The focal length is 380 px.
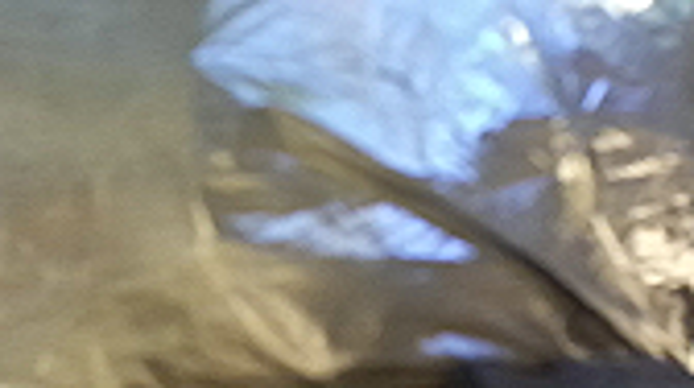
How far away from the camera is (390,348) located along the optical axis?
22.5 cm

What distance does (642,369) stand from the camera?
236mm

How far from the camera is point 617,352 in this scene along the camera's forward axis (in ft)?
0.81

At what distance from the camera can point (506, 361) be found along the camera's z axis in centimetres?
23.1
